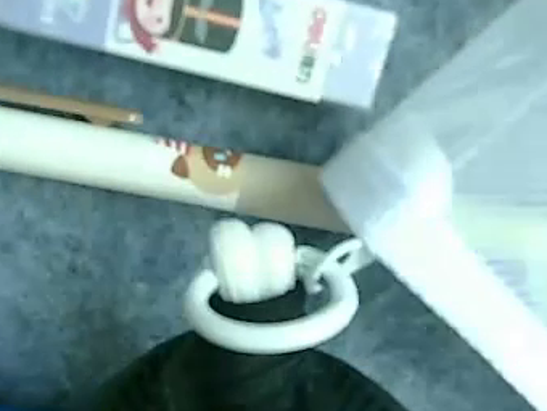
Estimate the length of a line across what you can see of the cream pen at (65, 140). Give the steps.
Actual span ≈ 1.4 cm
Endpoints: (58, 179), (73, 101)
Apparent span = sqrt((73 - 58)^2 + (179 - 101)^2) = 79 px
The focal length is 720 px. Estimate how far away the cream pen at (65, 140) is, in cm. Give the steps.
Depth = focal length * actual span / apparent span = 720 * 1.4 / 79 = 12.8 cm
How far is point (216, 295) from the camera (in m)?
0.11
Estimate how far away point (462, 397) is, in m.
0.15
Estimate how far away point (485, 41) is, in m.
0.13
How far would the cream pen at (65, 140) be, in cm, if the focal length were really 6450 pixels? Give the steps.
Depth = focal length * actual span / apparent span = 6450 * 1.4 / 79 = 114.3 cm
